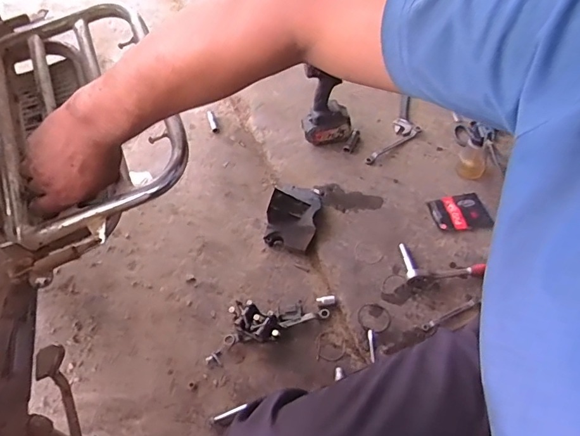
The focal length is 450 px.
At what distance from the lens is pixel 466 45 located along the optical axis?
0.26 metres

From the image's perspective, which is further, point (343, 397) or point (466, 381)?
point (466, 381)

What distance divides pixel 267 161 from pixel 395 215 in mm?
375

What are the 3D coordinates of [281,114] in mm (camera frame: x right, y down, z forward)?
(-27, -322, 1390)

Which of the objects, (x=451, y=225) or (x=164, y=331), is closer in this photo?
(x=164, y=331)

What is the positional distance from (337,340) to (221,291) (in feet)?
0.89

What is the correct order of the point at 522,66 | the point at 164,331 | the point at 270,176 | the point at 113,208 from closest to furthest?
the point at 522,66, the point at 113,208, the point at 164,331, the point at 270,176

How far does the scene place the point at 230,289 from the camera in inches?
39.17

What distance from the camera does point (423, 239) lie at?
3.438 feet

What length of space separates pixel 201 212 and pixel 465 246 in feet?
2.11

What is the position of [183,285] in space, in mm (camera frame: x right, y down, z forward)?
(-238, 151, 1003)

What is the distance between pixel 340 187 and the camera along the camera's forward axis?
3.824 feet

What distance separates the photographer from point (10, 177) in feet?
1.80

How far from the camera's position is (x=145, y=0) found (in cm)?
181.7

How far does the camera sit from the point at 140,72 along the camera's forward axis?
1.316ft

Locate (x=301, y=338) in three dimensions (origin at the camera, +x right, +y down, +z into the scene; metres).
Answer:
(0.023, 0.252, 0.934)

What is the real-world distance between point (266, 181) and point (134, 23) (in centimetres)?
60.4

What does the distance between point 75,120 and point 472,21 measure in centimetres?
38.3

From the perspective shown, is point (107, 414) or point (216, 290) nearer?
point (107, 414)

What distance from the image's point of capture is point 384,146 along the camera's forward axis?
1.26 m

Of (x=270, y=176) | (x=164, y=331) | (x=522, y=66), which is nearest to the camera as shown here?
(x=522, y=66)

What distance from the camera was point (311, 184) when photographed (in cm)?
119.6

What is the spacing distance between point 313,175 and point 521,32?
3.180ft
